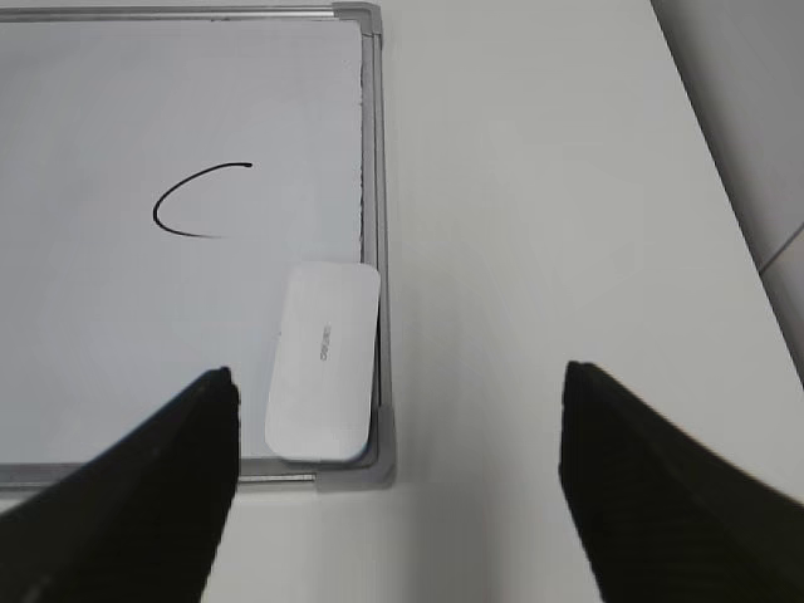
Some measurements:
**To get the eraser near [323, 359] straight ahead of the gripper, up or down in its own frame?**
down

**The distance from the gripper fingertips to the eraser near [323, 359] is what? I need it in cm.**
25.9 cm

